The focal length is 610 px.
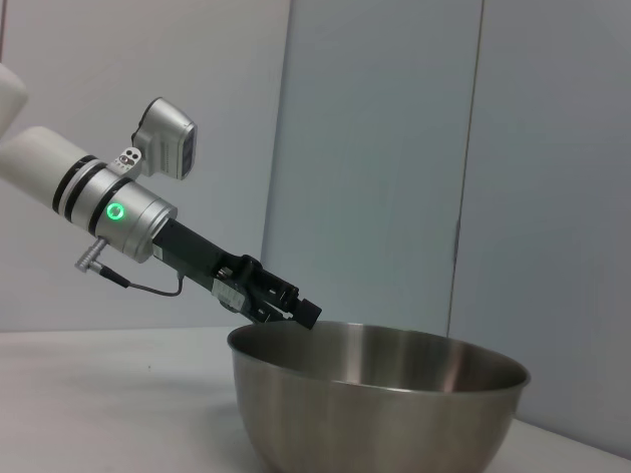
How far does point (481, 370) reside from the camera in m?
0.502

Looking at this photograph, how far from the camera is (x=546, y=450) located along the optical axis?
553 mm

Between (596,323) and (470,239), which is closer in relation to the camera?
(596,323)

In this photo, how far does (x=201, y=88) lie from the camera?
92.4cm

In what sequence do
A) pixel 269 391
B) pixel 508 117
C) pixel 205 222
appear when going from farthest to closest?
pixel 205 222
pixel 508 117
pixel 269 391

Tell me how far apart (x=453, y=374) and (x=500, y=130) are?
0.301 m

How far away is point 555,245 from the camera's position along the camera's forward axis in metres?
0.622

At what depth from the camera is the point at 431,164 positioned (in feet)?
2.500

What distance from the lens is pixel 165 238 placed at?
526mm

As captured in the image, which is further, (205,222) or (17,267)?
(205,222)

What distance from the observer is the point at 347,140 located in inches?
35.19

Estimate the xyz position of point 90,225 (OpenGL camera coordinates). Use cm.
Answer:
(-19.2, 0.9, -52.4)

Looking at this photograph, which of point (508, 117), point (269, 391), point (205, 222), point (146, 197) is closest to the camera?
point (269, 391)

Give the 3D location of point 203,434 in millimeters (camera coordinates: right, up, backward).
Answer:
(-91, -161, -497)

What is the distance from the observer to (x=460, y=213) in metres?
0.721

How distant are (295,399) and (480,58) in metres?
0.503

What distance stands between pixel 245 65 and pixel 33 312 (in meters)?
0.481

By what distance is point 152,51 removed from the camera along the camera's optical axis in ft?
2.841

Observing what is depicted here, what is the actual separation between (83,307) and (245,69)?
0.437 meters

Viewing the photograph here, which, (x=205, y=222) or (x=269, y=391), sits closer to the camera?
(x=269, y=391)

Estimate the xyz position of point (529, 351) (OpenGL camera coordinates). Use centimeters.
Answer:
(22.3, -12.0, -63.7)

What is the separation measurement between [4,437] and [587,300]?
51.5 centimetres

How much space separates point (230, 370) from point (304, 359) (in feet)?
0.643
